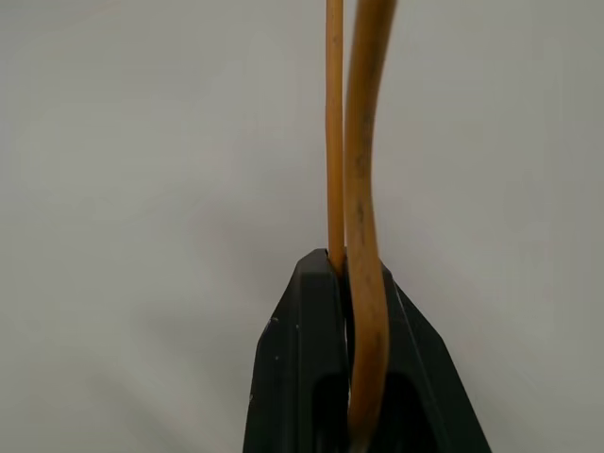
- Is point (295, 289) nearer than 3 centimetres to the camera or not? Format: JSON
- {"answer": false}
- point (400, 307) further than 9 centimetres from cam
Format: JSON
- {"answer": false}
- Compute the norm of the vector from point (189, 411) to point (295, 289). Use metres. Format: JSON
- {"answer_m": 0.096}
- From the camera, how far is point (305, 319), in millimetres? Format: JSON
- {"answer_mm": 65}
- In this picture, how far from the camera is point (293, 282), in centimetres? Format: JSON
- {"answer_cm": 7.4}
